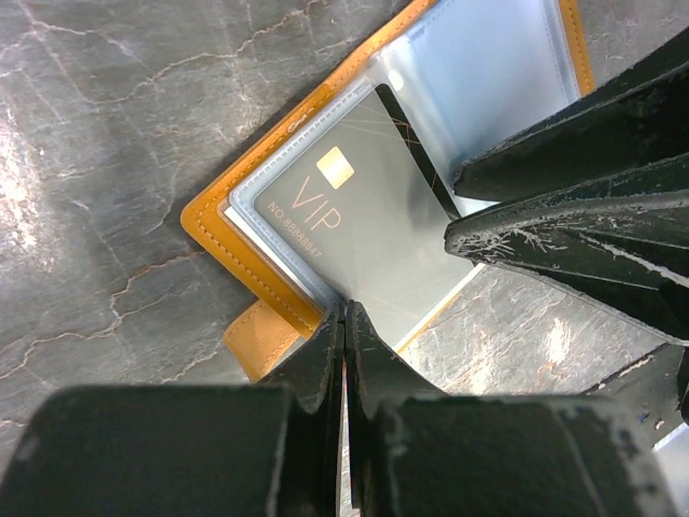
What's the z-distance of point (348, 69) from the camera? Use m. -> 0.127 metres or so.
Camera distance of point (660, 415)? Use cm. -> 35.9 centimetres.
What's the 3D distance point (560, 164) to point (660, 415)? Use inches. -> That's roughly 13.4 inches.
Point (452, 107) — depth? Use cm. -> I'd estimate 14.7 centimetres.
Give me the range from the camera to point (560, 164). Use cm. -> The depth is 13.8 centimetres.
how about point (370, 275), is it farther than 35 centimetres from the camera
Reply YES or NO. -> NO
